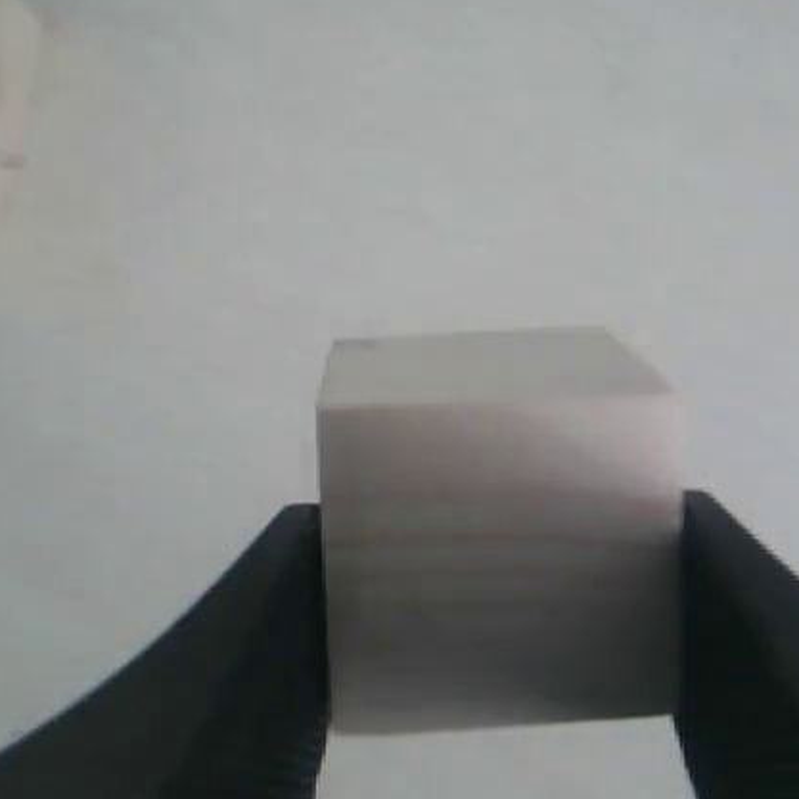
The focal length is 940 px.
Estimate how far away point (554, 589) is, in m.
0.104
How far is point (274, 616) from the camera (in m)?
0.093
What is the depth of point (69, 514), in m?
0.263
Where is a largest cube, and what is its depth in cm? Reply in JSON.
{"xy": [502, 483], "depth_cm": 10.2}
